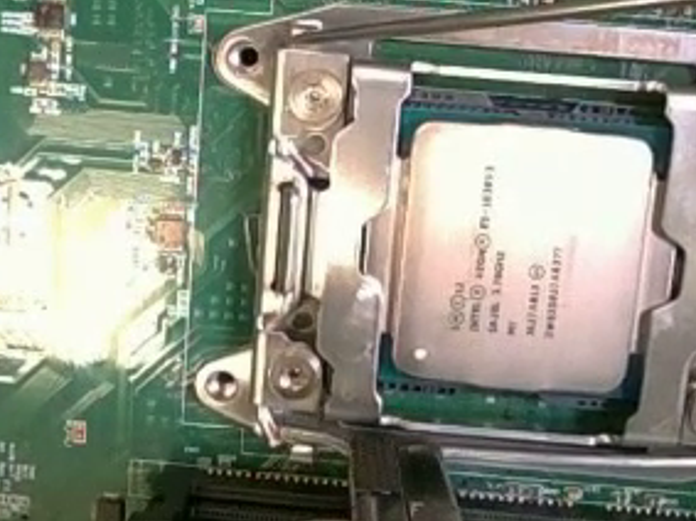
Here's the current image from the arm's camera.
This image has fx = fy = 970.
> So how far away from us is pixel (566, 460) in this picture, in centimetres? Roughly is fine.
17
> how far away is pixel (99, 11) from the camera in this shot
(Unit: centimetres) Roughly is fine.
16
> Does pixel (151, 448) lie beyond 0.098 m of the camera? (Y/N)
Y
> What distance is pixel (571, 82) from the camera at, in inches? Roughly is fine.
6
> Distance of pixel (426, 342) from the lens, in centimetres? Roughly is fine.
16
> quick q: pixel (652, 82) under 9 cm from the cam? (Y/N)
N
